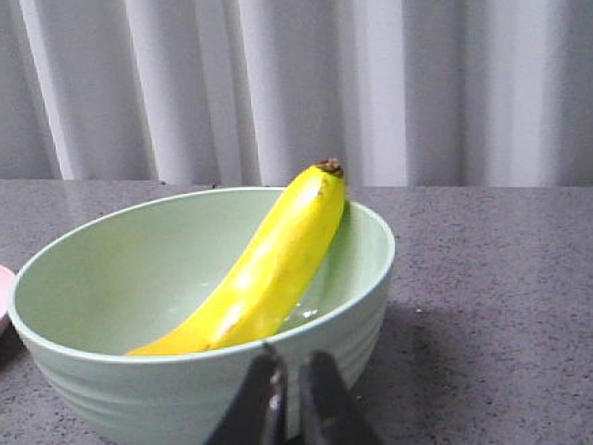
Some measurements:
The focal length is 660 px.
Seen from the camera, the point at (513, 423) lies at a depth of 34.5 cm.
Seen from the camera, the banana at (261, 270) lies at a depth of 37.5 cm.
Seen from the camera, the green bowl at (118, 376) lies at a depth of 26.1 cm.
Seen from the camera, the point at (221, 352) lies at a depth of 25.8 cm.
